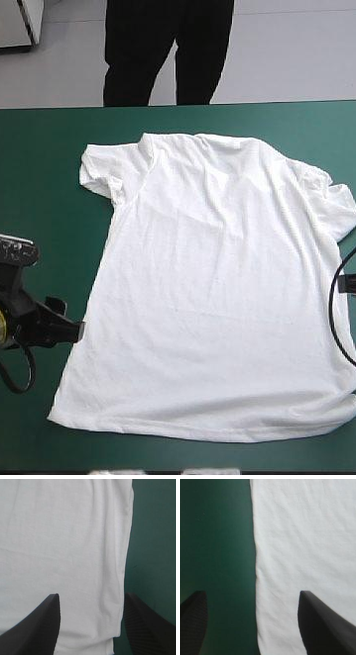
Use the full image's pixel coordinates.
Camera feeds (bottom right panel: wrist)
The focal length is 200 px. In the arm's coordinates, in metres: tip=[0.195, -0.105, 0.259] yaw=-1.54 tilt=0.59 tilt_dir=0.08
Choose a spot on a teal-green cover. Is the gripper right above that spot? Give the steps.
Teal-green cover: pixel (184, 525)
Going straight down, the gripper lands at: (257, 600)
Offset right in the picture ≈ -0.114 m
Offset up in the picture ≈ 0.121 m
Picture right, in the arm's axes = (cos(yaw), sin(yaw)) = (cos(-1.54), sin(-1.54)) = (0.031, -1.000)
Picture up, in the arm's axes = (-sin(yaw), cos(yaw)) = (1.000, 0.031)
Move = offset right · picture right + offset up · picture up = -0.114 · (0.031, -1.000) + 0.121 · (1.000, 0.031) = (0.117, 0.118) m
Goal = tip + move = (0.195, -0.105) + (0.117, 0.118) = (0.312, 0.013) m
Length of the move = √(0.117² + 0.118²) = 0.166 m
Lined up (within 0.02 m)? 0.166 ≥ 0.02, so no
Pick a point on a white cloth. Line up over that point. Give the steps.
White cloth: pixel (319, 525)
Going straight down, the gripper lands at: (257, 600)
Offset right in the picture ≈ 0.097 m
Offset up in the picture ≈ 0.111 m
Picture right, in the arm's axes = (cos(yaw), sin(yaw)) = (cos(-1.54), sin(-1.54)) = (0.031, -1.000)
Picture up, in the arm's axes = (-sin(yaw), cos(yaw)) = (1.000, 0.031)
Move = offset right · picture right + offset up · picture up = 0.097 · (0.031, -1.000) + 0.111 · (1.000, 0.031) = (0.114, -0.094) m
Goal = tip + move = (0.195, -0.105) + (0.114, -0.094) = (0.309, -0.199) m
Length of the move = √(0.114² + (-0.094)²) = 0.148 m
Lined up before moving (within 0.02 m)? 0.148 ≥ 0.02, so no
